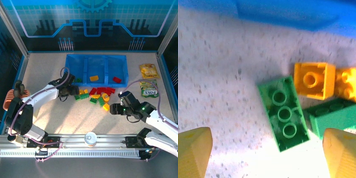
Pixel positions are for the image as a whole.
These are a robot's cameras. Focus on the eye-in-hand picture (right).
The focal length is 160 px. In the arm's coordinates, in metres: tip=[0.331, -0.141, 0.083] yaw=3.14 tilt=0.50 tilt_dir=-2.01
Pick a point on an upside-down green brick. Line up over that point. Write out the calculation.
Upside-down green brick: at (284, 114)
Going straight down, the gripper lands at: (251, 109)
Offset right in the image ~ 0.027 m
Offset up in the image ~ -0.001 m
Image right, in the arm's axes = (cos(yaw), sin(yaw)) = (cos(3.14), sin(3.14)) = (-1.000, 0.002)
Image up, in the arm's axes = (-sin(yaw), cos(yaw)) = (-0.002, -1.000)
Move = offset right * image right + offset up * image up = 0.027 * (-1.000, 0.002) + (-0.001) * (-0.002, -1.000) = (-0.027, 0.001) m
Goal = tip + move = (0.331, -0.141) + (-0.027, 0.001) = (0.304, -0.140) m
Distance to move = sqrt((-0.027)**2 + 0.001**2) = 0.027 m
Lined up to begin with (within 0.02 m)? 0.027 >= 0.02, so no
